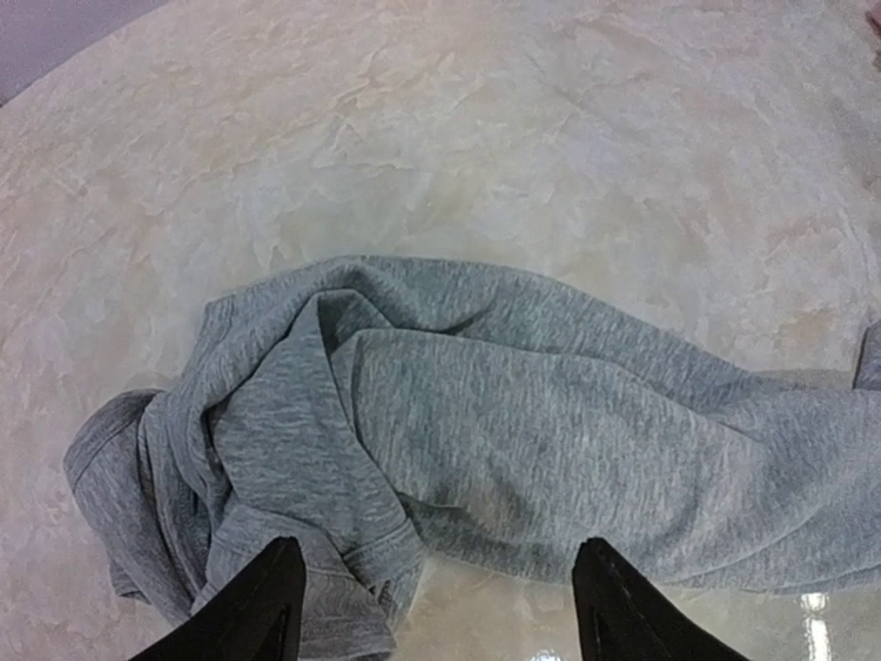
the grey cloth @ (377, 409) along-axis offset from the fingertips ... 7.6 cm
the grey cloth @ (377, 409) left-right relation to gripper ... Left
